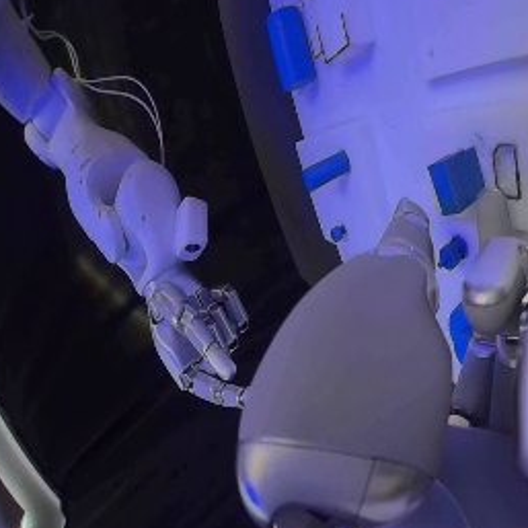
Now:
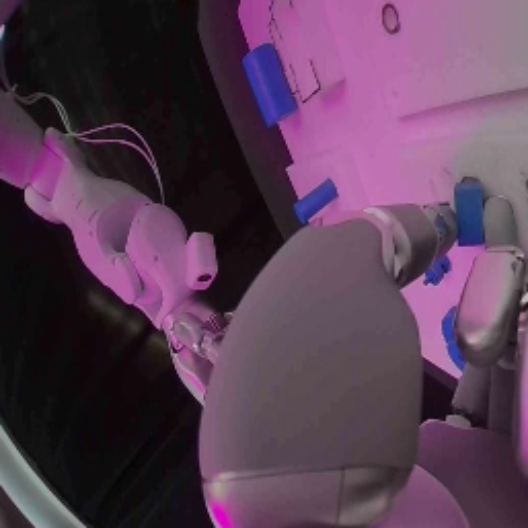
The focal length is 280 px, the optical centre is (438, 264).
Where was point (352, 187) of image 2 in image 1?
[367, 162]
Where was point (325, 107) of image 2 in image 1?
[348, 74]
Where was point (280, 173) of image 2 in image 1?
[287, 149]
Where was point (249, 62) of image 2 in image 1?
[272, 21]
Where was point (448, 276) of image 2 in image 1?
[464, 262]
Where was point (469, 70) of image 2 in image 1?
[518, 27]
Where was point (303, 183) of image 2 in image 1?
[311, 156]
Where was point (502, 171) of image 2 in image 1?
out of view
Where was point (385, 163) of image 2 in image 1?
[407, 134]
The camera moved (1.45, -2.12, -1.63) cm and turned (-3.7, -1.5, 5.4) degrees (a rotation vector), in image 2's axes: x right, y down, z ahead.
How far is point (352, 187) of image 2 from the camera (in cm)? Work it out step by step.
Same point in image 1: (367, 162)
Lens distortion: too large to triangulate
Estimated depth ≈ 21.7 cm
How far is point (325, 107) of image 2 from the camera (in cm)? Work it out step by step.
Same point in image 1: (348, 74)
Lens distortion: too large to triangulate
Estimated depth ≈ 19.7 cm
